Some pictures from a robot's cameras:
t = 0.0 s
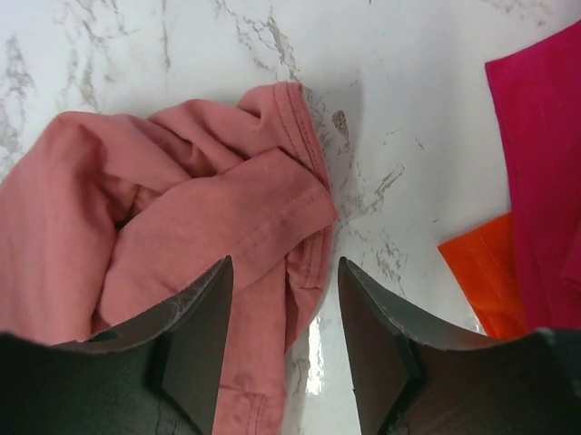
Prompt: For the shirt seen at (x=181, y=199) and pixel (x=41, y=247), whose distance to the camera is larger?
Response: pixel (x=41, y=247)

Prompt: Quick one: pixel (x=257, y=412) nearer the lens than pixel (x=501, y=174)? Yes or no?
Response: no

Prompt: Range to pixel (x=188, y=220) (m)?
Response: around 0.177m

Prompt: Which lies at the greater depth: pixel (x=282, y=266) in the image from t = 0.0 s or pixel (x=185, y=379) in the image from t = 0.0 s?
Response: pixel (x=282, y=266) in the image from t = 0.0 s

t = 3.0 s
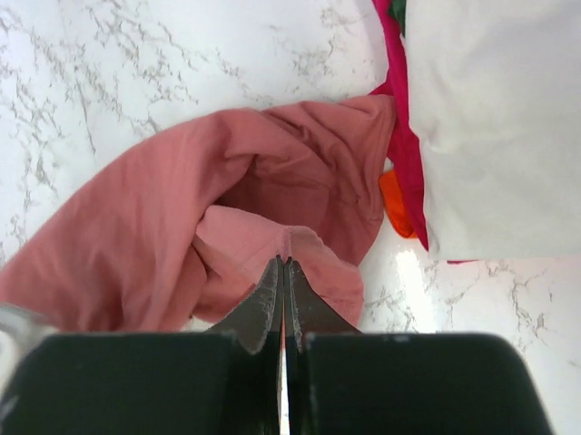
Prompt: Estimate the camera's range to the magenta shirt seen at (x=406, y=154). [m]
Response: around 0.285m

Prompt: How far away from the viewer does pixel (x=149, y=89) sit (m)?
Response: around 0.364m

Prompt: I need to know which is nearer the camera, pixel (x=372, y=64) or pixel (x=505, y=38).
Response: pixel (x=505, y=38)

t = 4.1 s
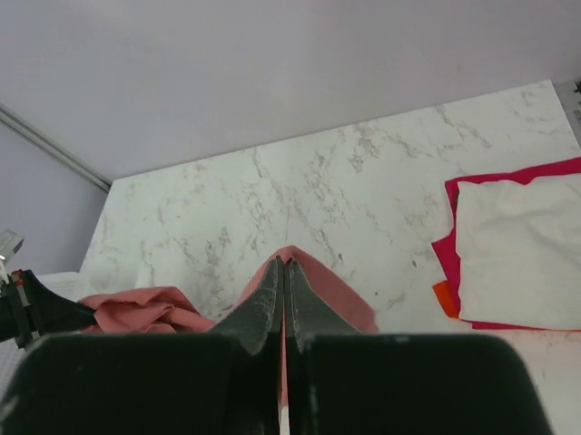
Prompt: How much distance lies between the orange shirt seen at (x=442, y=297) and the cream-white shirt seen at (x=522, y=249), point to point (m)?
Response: around 0.148m

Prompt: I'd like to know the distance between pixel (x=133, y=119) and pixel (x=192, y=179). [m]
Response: around 0.197m

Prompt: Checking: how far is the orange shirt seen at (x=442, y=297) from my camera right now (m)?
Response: around 0.542m

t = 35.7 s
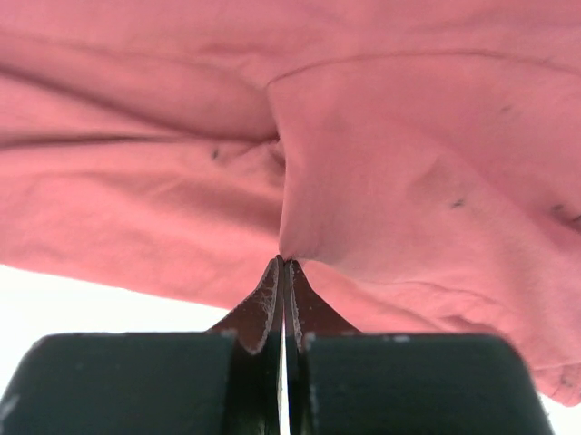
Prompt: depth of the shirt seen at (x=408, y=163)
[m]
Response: around 0.154m

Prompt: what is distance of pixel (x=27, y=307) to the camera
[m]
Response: around 0.209m

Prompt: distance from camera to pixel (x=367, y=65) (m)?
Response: around 0.144m

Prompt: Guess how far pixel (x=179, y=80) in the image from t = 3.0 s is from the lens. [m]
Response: around 0.356m

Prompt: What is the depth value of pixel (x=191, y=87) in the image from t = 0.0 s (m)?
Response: around 0.219m

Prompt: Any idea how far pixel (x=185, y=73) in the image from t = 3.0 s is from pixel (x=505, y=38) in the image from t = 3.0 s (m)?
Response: around 0.280m

